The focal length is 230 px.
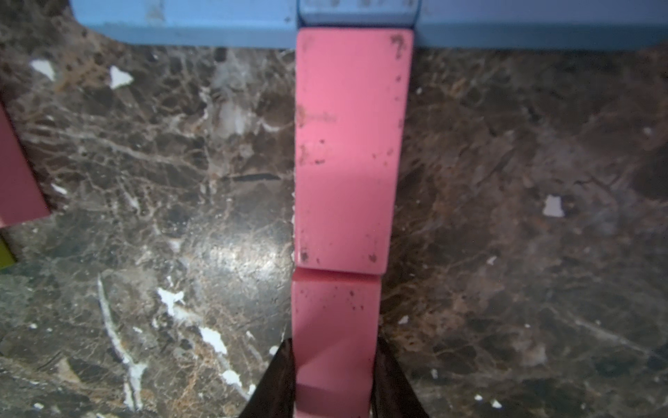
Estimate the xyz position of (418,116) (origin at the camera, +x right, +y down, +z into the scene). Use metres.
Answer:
(0.027, -0.028, 0.072)

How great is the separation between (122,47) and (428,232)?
0.378 feet

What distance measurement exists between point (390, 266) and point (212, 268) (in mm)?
69

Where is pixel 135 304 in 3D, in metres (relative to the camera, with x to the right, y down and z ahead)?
(-0.085, 0.037, 0.102)

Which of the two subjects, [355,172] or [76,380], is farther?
[76,380]

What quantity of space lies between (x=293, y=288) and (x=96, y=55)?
9.6 centimetres

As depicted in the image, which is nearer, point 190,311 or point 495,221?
point 495,221

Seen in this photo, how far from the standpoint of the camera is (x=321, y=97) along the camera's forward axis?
6.0 centimetres

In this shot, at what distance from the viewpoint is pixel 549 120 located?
69mm

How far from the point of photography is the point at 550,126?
69 millimetres

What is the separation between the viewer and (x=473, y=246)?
0.081 metres

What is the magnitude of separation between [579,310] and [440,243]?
5.4 centimetres

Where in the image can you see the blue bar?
(181, 22)

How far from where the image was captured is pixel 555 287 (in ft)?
0.267

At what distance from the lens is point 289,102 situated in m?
0.075

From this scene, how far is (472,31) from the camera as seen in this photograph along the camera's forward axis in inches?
2.23

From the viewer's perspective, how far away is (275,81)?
0.073 metres

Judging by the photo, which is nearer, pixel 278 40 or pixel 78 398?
pixel 278 40
